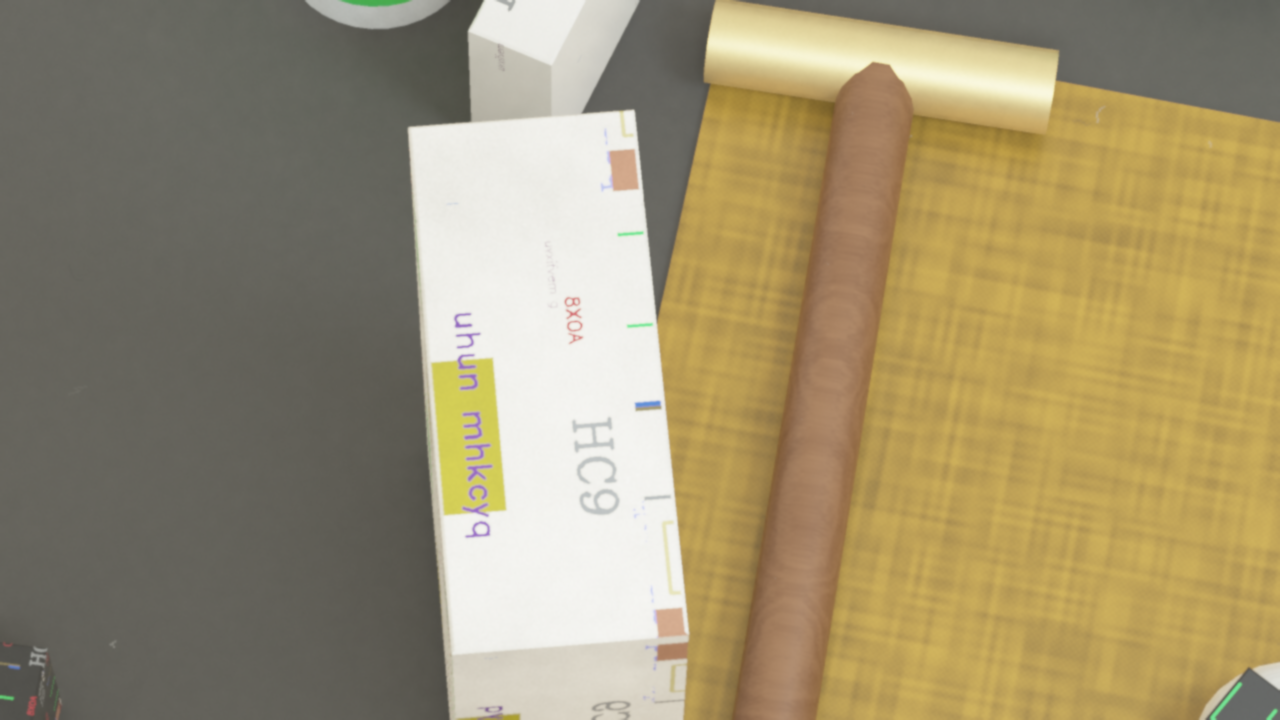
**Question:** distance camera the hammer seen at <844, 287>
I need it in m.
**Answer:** 1.53 meters.

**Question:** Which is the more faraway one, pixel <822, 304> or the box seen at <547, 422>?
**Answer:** Pixel <822, 304>.

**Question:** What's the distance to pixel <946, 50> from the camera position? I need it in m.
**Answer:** 1.57 meters.

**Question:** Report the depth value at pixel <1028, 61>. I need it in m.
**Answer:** 1.56 meters.

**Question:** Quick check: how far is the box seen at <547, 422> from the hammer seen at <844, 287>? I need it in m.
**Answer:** 0.25 meters.

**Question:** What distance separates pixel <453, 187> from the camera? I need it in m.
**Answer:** 1.33 meters.

